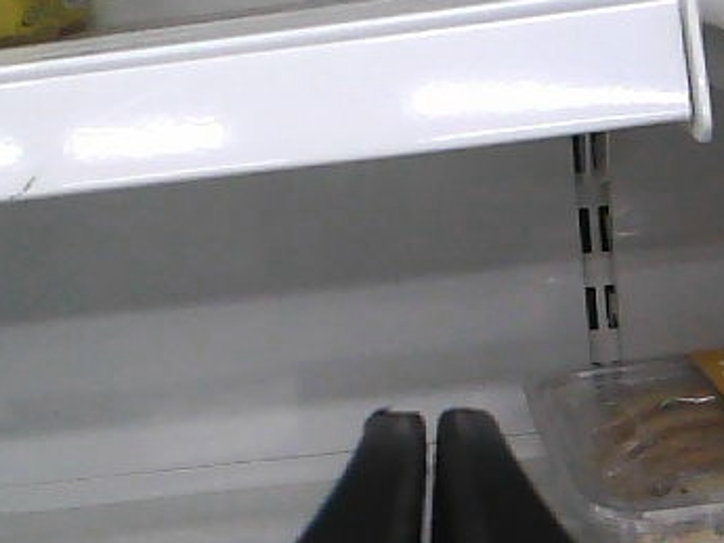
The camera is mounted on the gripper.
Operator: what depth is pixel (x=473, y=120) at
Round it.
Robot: 24 cm
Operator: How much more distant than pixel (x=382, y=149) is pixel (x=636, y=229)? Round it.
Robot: 35 cm
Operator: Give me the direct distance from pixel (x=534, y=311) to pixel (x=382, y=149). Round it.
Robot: 39 cm
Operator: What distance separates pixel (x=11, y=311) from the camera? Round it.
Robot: 67 cm
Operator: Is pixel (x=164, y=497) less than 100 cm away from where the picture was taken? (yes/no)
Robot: yes
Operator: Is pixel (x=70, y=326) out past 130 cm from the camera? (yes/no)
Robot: no
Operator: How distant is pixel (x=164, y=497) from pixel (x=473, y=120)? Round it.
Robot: 50 cm
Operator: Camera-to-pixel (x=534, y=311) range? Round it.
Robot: 62 cm
